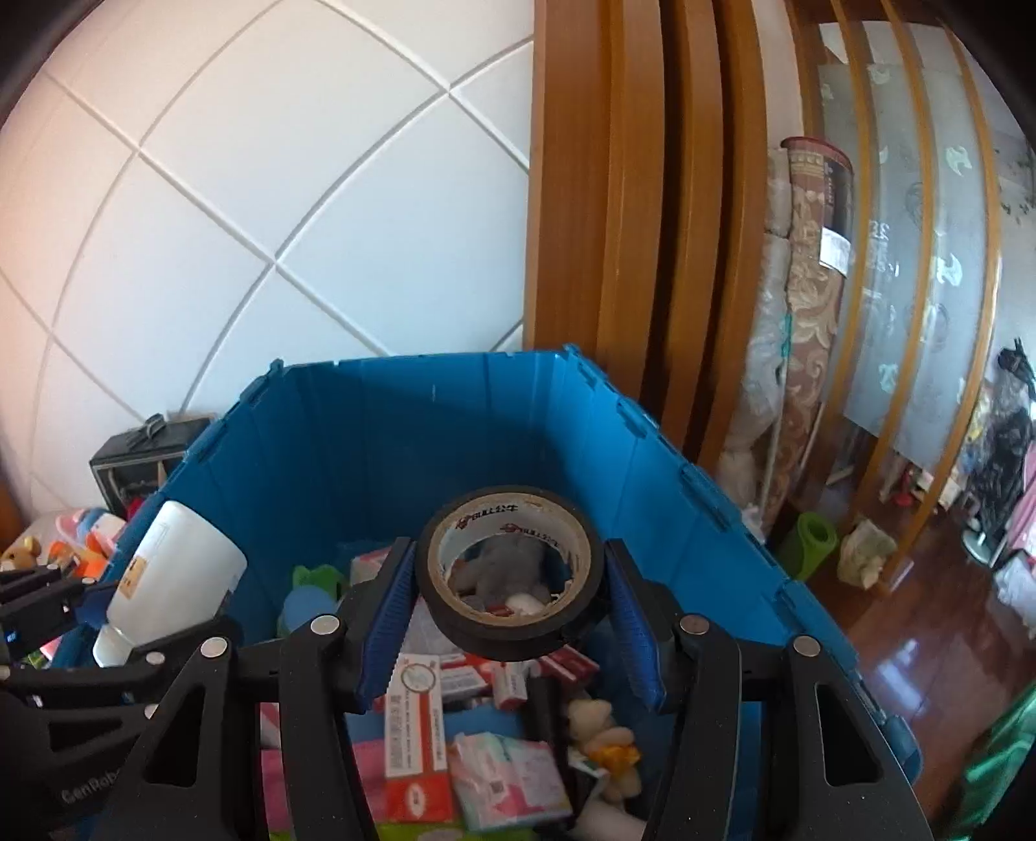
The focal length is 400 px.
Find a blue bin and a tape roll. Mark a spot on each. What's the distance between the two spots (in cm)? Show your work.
Blue bin: at (325, 457), depth ≈ 51.6 cm
Tape roll: at (487, 512), depth ≈ 12.8 cm
Gap across the image ≈ 25.1 cm
Depth gap = 51.6 - 12.8 = 38.8 cm
Total distance = sqrt(gap across the image^2 + depth gap^2) = sqrt(25.1^2 + 38.8^2) = 46.2 cm
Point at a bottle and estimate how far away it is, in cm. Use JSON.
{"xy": [185, 567], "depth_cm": 10.3}
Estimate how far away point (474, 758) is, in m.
0.20
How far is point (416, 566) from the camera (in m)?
0.11
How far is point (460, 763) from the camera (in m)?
0.20
